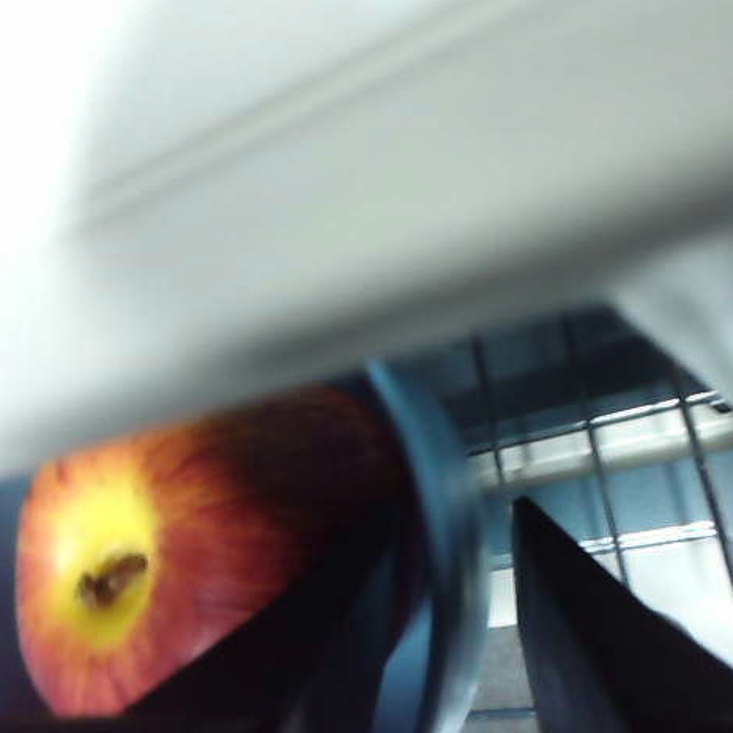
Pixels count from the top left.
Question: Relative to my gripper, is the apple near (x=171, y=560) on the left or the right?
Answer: left

